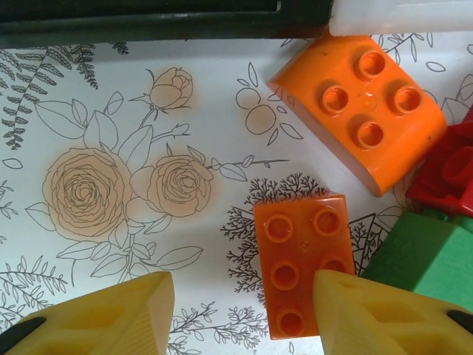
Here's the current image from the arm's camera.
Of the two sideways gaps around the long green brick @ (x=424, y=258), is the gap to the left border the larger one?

yes

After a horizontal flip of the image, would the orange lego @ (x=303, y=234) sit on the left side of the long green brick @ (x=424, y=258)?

no

